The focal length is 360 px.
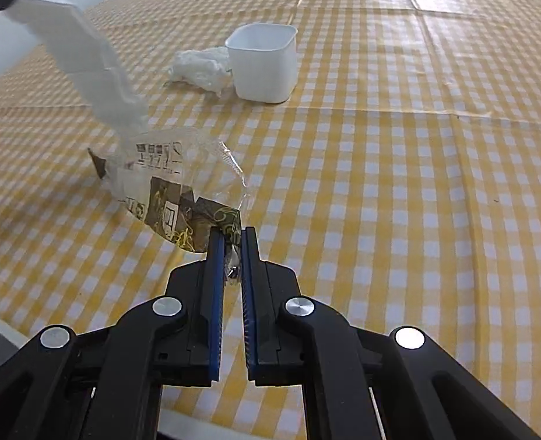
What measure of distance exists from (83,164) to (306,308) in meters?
0.306

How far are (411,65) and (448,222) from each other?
8.27 inches

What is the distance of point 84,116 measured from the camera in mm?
369

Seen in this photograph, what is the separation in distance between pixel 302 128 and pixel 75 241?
8.30 inches

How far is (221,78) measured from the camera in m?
0.348

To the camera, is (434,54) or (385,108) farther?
(434,54)

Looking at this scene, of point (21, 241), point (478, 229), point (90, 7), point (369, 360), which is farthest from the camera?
point (90, 7)

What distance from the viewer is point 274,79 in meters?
0.308

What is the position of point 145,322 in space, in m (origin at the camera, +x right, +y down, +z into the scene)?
(-0.026, 0.023, 0.071)

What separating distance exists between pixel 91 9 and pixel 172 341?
98.0cm

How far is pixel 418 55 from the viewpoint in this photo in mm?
357

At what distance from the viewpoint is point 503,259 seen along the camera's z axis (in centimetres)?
19.6

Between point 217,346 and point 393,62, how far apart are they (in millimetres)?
371

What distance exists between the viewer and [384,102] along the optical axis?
310mm

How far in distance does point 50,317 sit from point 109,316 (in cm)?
4.9

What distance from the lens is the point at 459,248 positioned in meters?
0.208

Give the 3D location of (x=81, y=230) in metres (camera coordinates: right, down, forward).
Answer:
(-0.149, 0.013, 0.259)

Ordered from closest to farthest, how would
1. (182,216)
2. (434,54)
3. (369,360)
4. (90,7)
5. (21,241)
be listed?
(369,360) → (182,216) → (21,241) → (434,54) → (90,7)

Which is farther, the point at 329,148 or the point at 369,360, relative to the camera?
the point at 329,148

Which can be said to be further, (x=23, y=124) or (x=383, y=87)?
(x=23, y=124)

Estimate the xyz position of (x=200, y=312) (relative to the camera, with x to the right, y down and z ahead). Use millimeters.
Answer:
(-16, 22, 82)

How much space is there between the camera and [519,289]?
181mm

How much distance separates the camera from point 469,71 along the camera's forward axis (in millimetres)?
326
